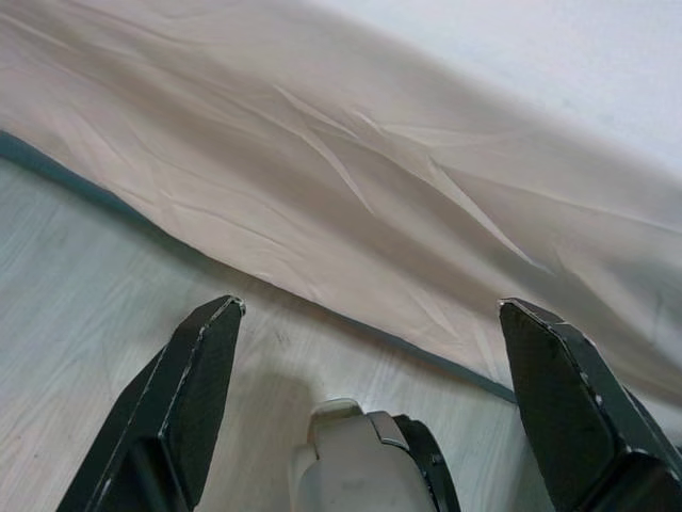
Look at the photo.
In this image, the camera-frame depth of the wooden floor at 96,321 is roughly 540 mm.
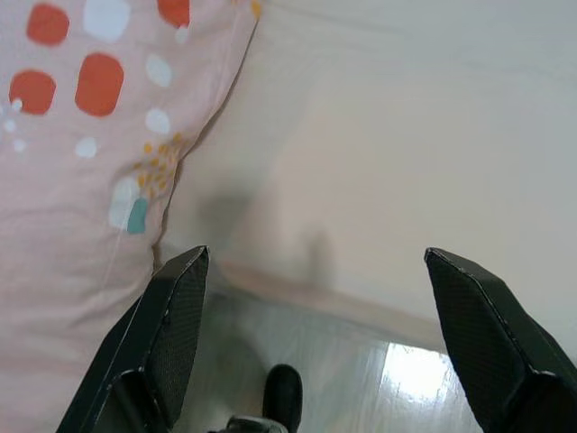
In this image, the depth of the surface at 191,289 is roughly 92 mm.
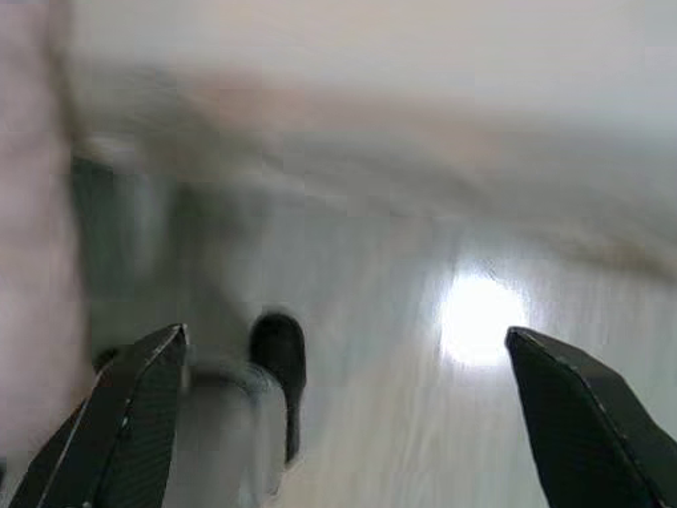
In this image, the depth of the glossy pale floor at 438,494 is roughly 605 mm.
